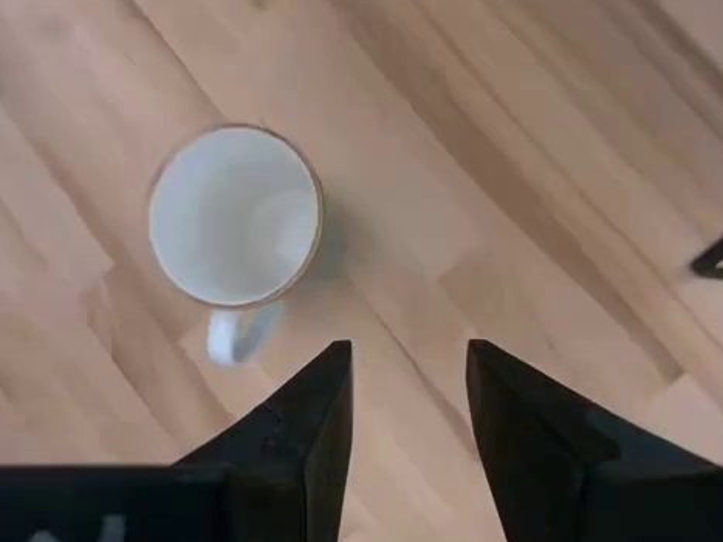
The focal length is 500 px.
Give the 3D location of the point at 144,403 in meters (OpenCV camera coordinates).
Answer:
(-0.165, 0.101, 0.383)

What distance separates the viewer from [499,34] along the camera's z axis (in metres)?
0.357

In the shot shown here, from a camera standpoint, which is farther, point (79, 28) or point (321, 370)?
point (79, 28)

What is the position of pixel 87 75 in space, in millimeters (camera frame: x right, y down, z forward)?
(-220, -157, 404)

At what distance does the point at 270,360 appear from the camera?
1.216 feet

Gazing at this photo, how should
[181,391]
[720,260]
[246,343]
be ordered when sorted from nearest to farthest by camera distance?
1. [246,343]
2. [720,260]
3. [181,391]

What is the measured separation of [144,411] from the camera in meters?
0.383

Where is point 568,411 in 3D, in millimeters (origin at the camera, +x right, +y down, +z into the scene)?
(30, 20, 72)

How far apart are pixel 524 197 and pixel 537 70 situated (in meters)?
0.091

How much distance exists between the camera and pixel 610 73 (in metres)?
0.345

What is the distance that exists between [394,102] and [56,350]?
32.4 cm

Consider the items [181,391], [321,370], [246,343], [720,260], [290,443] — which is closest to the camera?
[290,443]

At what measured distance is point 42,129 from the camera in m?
0.407

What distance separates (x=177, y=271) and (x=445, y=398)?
0.199 metres

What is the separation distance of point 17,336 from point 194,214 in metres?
0.232

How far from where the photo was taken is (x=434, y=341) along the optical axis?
35.4 centimetres

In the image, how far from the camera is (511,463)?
8.2 cm

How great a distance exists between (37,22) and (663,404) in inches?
21.96

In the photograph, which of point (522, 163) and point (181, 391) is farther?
point (181, 391)

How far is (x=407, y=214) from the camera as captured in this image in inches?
14.21

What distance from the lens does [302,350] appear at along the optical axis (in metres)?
0.367

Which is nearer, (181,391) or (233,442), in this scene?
(233,442)

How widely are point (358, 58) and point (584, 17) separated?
16.2cm
